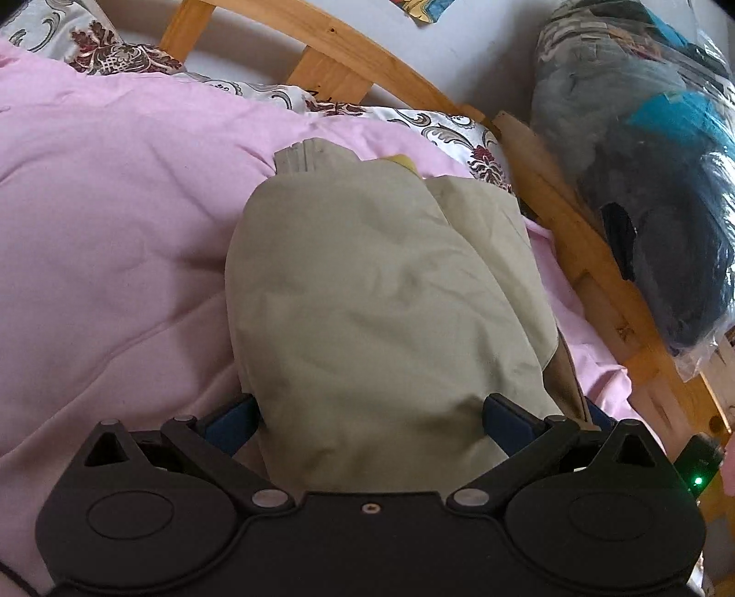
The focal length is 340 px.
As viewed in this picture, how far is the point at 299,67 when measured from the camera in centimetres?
37.7

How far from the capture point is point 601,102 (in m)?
0.329

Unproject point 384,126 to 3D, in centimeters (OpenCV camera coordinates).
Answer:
(1.5, -23.8, 38.8)

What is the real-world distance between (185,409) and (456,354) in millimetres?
136

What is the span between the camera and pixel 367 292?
145mm

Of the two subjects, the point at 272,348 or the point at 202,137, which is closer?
the point at 272,348

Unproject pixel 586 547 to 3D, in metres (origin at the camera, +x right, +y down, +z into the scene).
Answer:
(0.036, 0.040, 0.038)

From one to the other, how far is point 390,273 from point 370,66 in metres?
0.435

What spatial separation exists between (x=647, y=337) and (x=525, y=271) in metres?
0.274

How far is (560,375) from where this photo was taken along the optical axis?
271mm

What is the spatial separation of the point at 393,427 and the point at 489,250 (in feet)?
0.688

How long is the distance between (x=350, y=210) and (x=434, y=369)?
8.7cm

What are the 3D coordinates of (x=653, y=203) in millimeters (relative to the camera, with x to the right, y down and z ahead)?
(342, -133, 291)

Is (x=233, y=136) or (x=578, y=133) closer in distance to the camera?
(x=233, y=136)

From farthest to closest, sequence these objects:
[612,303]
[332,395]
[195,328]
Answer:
[612,303] > [195,328] > [332,395]

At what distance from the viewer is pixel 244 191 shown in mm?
235

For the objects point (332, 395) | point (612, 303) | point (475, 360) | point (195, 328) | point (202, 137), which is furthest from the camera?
point (612, 303)

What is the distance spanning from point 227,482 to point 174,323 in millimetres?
139

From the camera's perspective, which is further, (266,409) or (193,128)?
(193,128)

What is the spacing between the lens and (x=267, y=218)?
0.524ft

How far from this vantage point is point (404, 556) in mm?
44

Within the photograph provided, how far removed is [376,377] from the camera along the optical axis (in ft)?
0.426

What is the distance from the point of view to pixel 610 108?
1.048 feet
